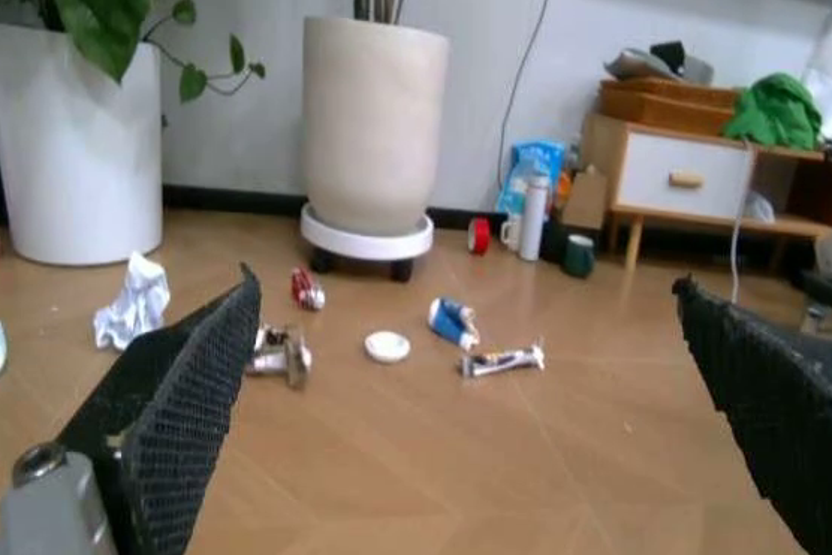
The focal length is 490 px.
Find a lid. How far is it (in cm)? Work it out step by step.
Position in the image: (385, 346)
Endpoints: (364, 347), (410, 347)
Span in pixels = 410 − 364 = 46 px
Physical span ≈ 9.7 cm
Distance from the camera = focal length × physical span / span in pixels = 490 × 9.7 / 46 = 103.3 cm
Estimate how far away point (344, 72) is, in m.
1.17
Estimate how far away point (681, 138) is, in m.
1.57
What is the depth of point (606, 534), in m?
0.68
